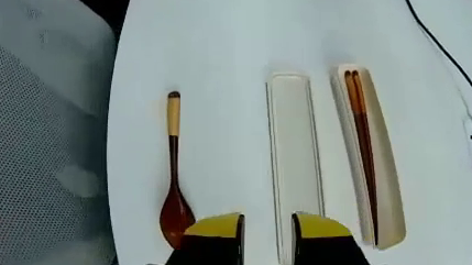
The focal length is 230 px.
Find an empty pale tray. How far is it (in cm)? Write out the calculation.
Location: (295, 151)
Edge pixels: (272, 172), (319, 169)
Size in the image = sqrt((319 - 272)**2 + (172 - 169)**2) = 47 px
True size ~ 5.5 cm
Distance from the camera = focal length * true size / size in the image = 230 * 5.5 / 47 = 26.9 cm
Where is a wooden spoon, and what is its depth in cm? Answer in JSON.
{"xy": [174, 175], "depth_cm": 23.3}
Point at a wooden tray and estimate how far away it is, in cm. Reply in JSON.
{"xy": [390, 184], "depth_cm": 24.7}
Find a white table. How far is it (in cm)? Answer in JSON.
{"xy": [218, 19], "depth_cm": 32.1}
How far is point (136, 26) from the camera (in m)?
0.303
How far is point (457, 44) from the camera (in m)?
0.397
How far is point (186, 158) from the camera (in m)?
0.246
